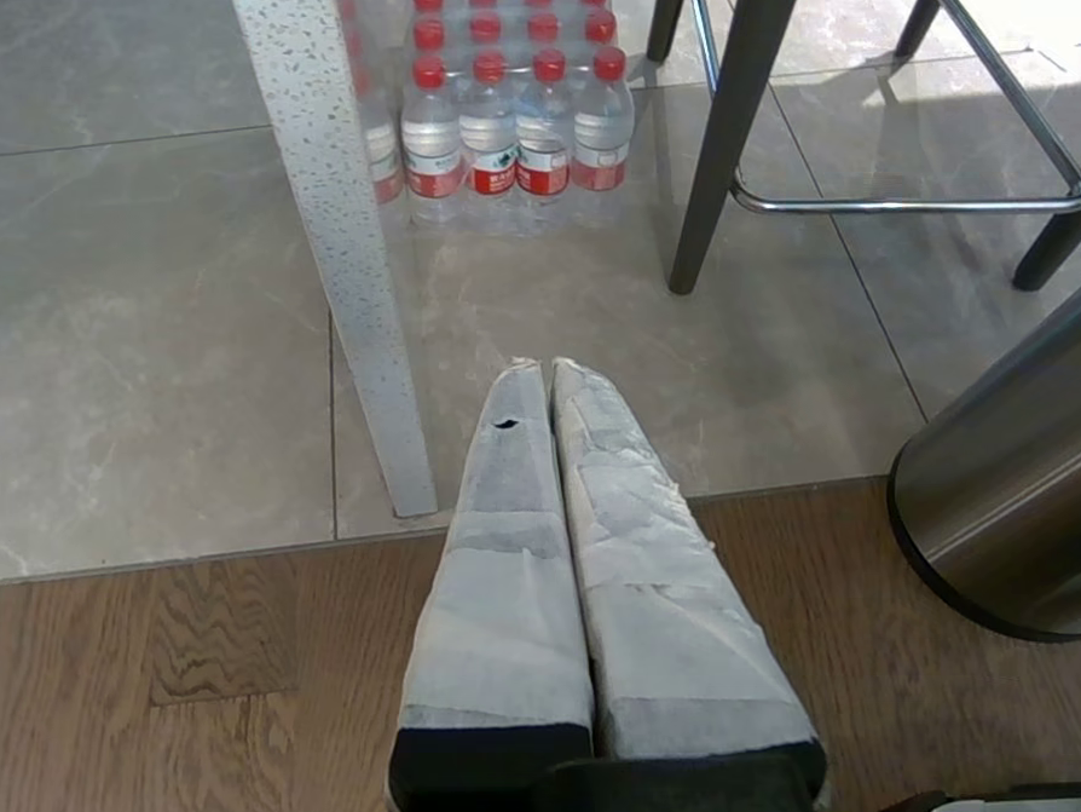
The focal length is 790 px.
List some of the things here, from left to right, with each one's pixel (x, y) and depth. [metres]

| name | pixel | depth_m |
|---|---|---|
| plastic water bottle | [428, 33] | 0.824 |
| plastic water bottle | [431, 130] | 0.826 |
| plastic water bottle | [485, 28] | 0.824 |
| plastic water bottle | [486, 122] | 0.819 |
| plastic water bottle | [543, 113] | 0.815 |
| plastic water bottle | [543, 28] | 0.822 |
| plastic water bottle | [600, 24] | 0.831 |
| plastic water bottle | [603, 110] | 0.818 |

